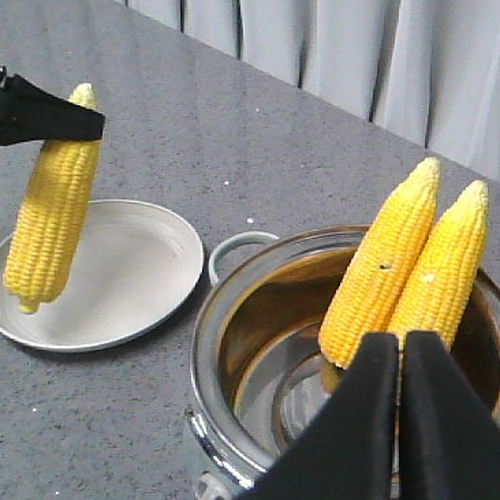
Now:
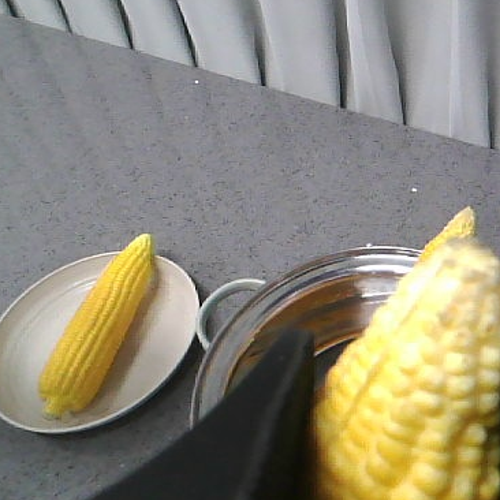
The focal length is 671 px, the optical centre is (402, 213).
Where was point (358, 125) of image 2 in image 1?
[382, 139]
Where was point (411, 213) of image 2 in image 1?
hidden
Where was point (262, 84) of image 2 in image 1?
[299, 86]
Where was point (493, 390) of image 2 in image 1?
moved
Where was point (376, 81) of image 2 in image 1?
[409, 101]
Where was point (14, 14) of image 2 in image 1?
out of view
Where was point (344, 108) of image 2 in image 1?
[372, 123]
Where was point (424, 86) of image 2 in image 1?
[452, 115]
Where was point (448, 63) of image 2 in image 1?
[481, 96]
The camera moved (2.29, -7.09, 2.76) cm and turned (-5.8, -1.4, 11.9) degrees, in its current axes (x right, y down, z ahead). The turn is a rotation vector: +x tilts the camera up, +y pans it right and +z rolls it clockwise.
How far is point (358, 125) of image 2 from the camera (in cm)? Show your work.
In image 1: (382, 139)
Lens distortion: small
Without the rotation = (382, 139) rotated by (5.8, 1.4, -11.9) degrees = (376, 74)
Disparity in y = 74 − 125 = -51 px
Pixels from centre = 74 − 213 = -139 px
Depth = (focal length × move down − pixels from centre × move ahead) ÷ disparity = (671 × (-7.09) − (-139) × 2.76) ÷ (-51) = (-4757.39 − (-383.64)) ÷ (-51) = -4373.75 ÷ (-51) = 85.8 cm
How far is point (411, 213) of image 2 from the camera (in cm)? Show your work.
In image 1: hidden, so can't triangulate
Depth ≈ 74.5 cm
